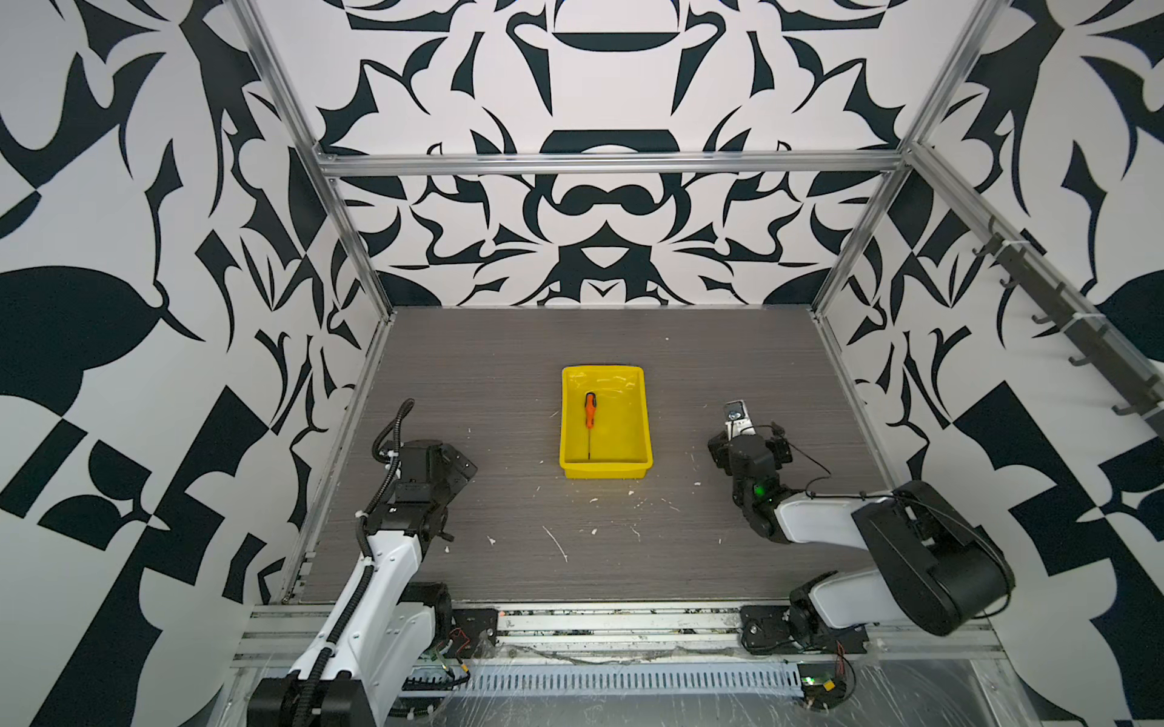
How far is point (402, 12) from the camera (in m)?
0.77
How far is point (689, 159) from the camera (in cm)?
96.0
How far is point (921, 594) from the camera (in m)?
0.44
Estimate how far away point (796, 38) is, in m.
0.80
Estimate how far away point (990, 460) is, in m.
0.76
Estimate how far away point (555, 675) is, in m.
0.72
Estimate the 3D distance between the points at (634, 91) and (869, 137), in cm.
49.0
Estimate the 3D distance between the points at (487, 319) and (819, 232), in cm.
86.2
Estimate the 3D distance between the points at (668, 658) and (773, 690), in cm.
16.2
